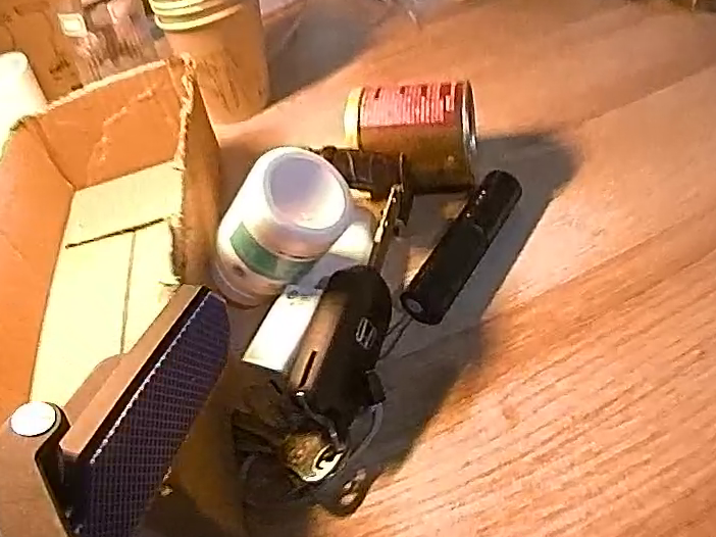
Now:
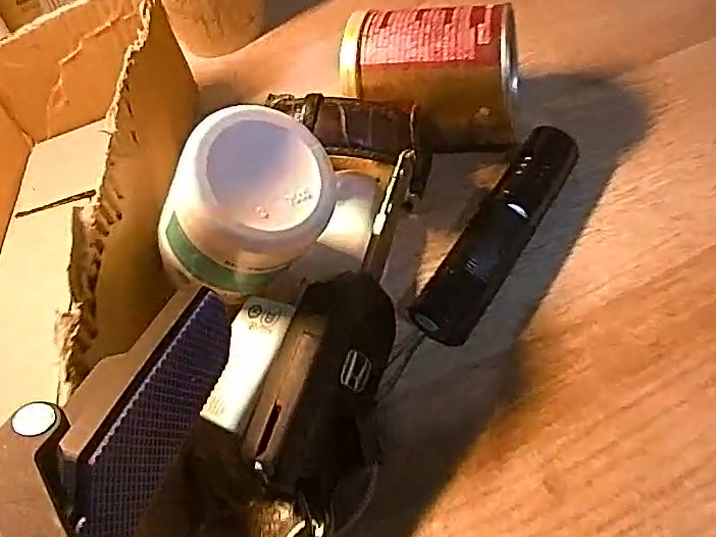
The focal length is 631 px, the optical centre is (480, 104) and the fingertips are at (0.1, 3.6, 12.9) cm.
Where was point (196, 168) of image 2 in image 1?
[262, 188]
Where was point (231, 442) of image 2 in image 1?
[278, 378]
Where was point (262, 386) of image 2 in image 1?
[303, 339]
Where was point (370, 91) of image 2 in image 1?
[368, 145]
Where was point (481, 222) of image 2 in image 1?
[450, 239]
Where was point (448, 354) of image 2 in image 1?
[428, 330]
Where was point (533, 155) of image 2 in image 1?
[488, 190]
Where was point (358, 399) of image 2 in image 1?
[367, 356]
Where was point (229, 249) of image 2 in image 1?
[284, 243]
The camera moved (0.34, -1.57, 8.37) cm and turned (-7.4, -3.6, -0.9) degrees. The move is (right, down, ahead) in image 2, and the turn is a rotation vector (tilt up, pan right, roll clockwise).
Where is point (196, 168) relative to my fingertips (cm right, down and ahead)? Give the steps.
Match in image 1: (262, 188)
Lens distortion: large, but it has little effect on this depth
Corrected for the turn = (262, 188) rotated by (7.4, 3.6, 0.9) degrees = (307, 102)
Disparity in x = 307 − 196 = 111 px
Pixels from centre = 307 − 480 = -173 px
Depth = (focal length × move right − pixels from centre × move ahead) / disparity = (631 × 0.34 − (-173) × 8.37) / 111 = (214.54 − (-1448.01)) / 111 = 1662.55 / 111 = 15.0 cm
Right of the camera ≈ -7.3 cm
Down from the camera ≈ 1.6 cm
Offset = (right, down, depth) − fingertips = (-7.3, 1.6, 15.0) − (0.1, 3.6, 12.9) = (-7.4, -2.0, 2.1) cm
Between the fingers? no
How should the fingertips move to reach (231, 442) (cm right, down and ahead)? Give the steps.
Match in image 1: (278, 378)
Lens distortion: too large to triangulate
Depth by eye ≈ 13.6 cm
Right of the camera ≈ -6.4 cm
Down from the camera ≈ 8.7 cm
Offset = (right, down, depth) − fingertips = (-6.4, 8.7, 13.6) − (0.1, 3.6, 12.9) = (-6.5, 5.1, 0.7) cm
Between the fingers? no
